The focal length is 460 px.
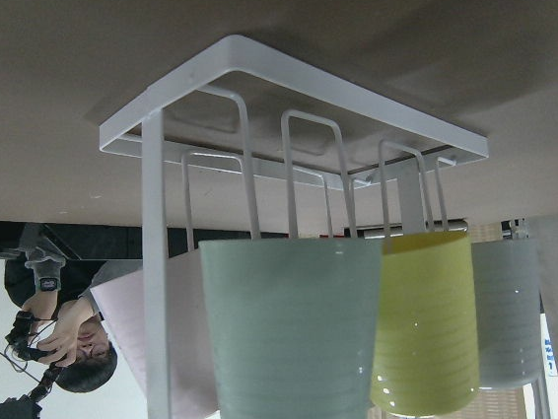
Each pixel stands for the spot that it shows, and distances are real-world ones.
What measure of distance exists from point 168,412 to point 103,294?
0.075 meters

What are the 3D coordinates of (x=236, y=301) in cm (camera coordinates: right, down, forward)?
(-1.5, 3.2, 16.1)

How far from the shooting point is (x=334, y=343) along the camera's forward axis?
0.520 feet

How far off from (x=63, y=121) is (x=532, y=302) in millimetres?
281

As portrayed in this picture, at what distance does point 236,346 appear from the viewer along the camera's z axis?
0.535ft

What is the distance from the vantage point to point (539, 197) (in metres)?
0.590

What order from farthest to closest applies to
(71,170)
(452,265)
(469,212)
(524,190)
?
(469,212) → (524,190) → (71,170) → (452,265)

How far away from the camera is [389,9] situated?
16.5cm

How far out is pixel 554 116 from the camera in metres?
0.287

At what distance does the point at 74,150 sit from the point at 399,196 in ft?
0.803

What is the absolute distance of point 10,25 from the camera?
6.39 inches

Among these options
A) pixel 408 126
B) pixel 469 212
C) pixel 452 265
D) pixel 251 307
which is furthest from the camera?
pixel 469 212

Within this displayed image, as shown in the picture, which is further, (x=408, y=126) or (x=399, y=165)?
(x=399, y=165)

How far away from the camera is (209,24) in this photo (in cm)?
16.9

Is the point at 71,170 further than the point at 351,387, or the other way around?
the point at 71,170

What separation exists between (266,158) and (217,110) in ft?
0.337

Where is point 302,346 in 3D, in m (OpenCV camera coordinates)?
(0.008, 0.047, 0.156)

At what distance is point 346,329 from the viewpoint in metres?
0.161

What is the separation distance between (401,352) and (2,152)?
275mm

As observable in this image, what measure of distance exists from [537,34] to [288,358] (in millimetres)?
163

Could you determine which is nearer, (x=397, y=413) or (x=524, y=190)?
(x=397, y=413)

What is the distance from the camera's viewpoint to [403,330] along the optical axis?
0.210 m

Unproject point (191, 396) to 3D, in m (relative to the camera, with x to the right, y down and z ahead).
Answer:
(-0.043, 0.093, 0.227)
